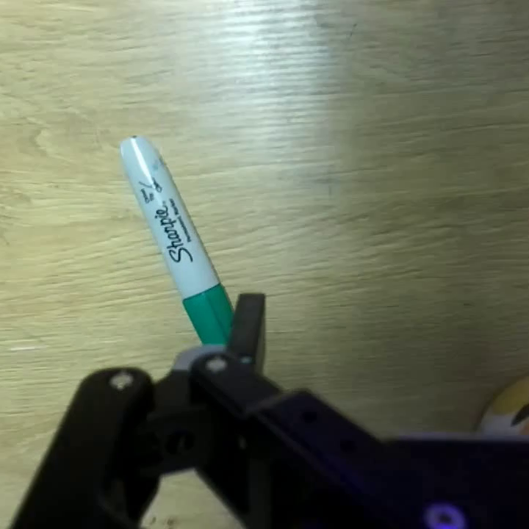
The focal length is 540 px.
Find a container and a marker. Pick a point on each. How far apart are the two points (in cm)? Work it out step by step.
Container: at (517, 408), depth ≈ 27.9 cm
Marker: at (170, 220), depth ≈ 28.7 cm
Difference across the image ≈ 20.6 cm
Depth difference = 28.7 - 27.9 = 0.8 cm
Total distance = √(difference across the image² + depth difference²) = √(20.6² + 0.8²) = 20.6 cm
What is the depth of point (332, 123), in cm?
29.0
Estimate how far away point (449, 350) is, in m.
0.306
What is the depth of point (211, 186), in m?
0.296
